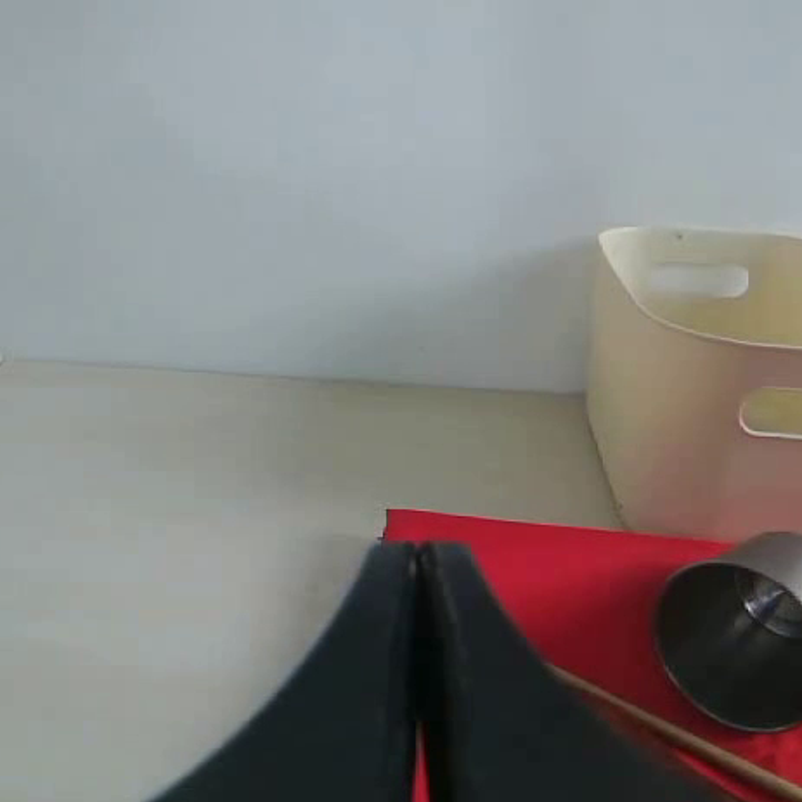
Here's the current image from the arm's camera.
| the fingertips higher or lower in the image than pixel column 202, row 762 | higher |
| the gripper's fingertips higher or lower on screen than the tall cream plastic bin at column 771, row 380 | lower |
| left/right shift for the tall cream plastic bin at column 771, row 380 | 7 inches right |
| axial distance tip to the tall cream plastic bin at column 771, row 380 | 12 inches |
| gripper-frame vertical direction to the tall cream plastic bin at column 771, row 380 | down |
